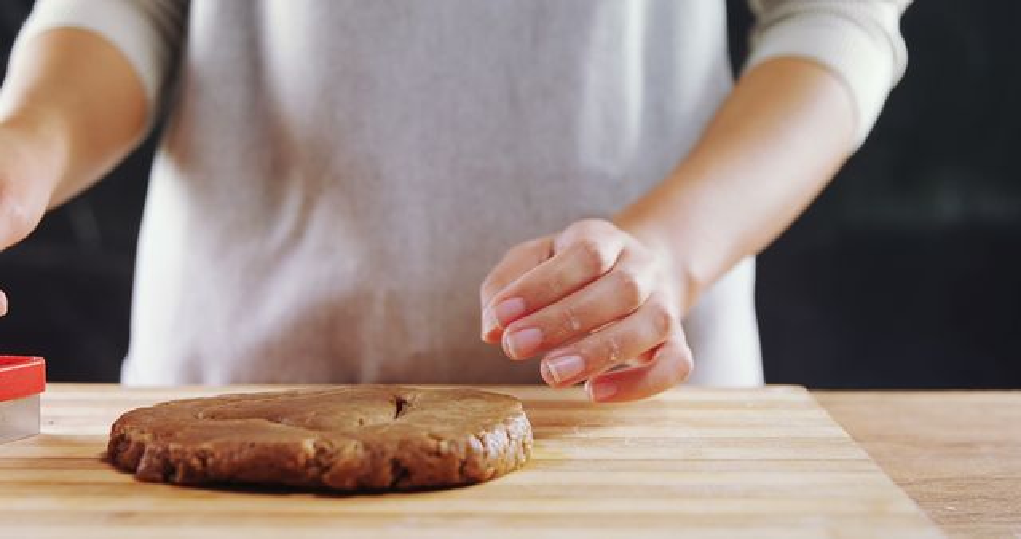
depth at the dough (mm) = 811
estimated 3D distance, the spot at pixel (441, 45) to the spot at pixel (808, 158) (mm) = 237
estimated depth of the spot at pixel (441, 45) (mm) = 1130
